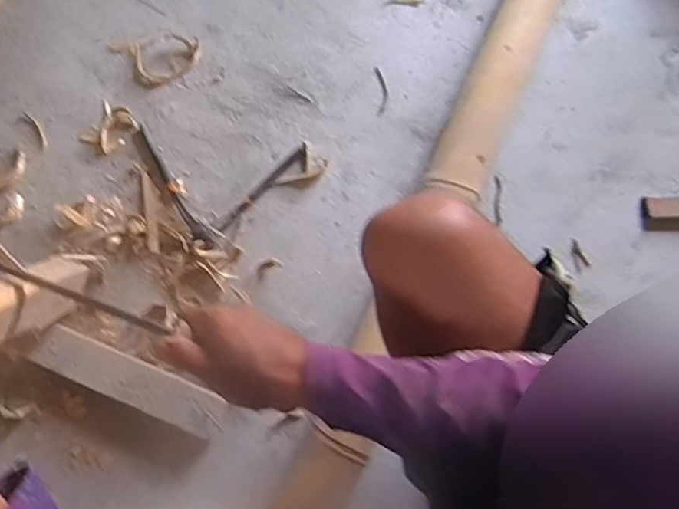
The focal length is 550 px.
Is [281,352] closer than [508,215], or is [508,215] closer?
[281,352]

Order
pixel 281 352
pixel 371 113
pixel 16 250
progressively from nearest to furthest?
pixel 281 352
pixel 16 250
pixel 371 113

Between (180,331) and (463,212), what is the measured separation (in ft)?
0.843

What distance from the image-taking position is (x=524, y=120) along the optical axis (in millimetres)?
848

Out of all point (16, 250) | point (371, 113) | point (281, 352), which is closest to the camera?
point (281, 352)

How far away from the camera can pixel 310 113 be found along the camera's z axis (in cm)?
82.5

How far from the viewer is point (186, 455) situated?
73.9 cm

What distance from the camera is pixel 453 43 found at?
0.867m

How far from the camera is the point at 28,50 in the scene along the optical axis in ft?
2.519

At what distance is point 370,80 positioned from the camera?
0.841 m

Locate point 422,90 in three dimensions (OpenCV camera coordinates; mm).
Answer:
(123, -252, 850)

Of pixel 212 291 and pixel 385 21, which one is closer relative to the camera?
pixel 212 291

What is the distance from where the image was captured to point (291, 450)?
759 mm

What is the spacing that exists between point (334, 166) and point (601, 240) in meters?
0.386

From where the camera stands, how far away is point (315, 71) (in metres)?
0.831

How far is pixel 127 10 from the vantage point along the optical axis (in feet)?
2.628

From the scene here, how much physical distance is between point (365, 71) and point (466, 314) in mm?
504

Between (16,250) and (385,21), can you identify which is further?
(385,21)

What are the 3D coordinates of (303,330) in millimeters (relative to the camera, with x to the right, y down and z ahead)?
(-54, 104, 784)

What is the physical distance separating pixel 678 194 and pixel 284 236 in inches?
21.90

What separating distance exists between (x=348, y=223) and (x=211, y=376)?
1.397 ft

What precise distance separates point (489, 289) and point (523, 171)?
0.435 metres

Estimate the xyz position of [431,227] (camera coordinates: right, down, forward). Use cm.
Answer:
(7.2, -2.4, 46.5)
